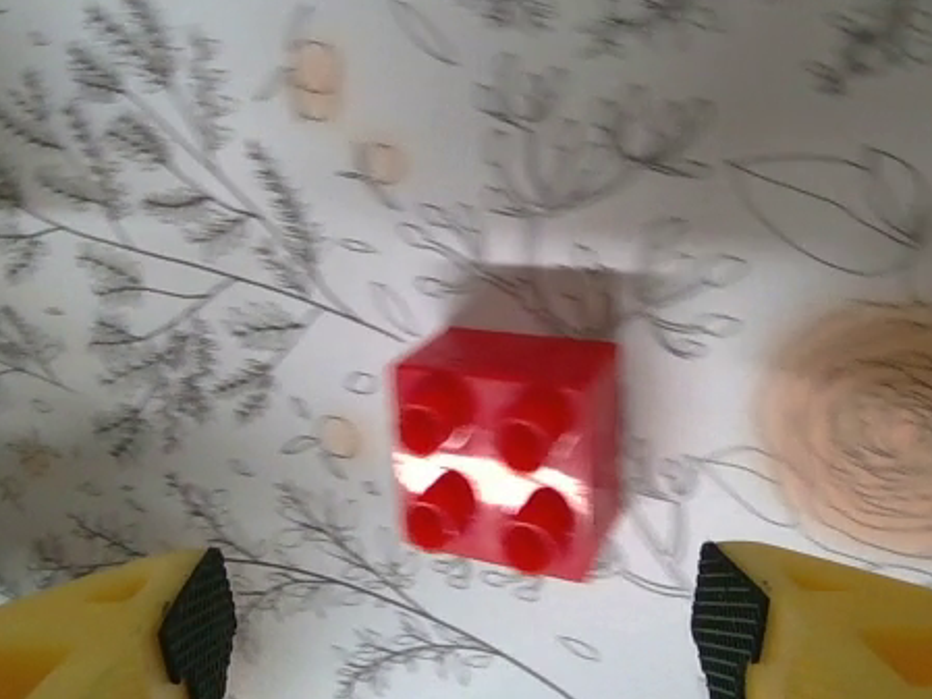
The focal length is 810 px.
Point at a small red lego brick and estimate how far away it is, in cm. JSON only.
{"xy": [505, 457], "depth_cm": 11.5}
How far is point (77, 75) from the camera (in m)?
0.164
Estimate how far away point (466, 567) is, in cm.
15.2
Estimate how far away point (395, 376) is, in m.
0.124
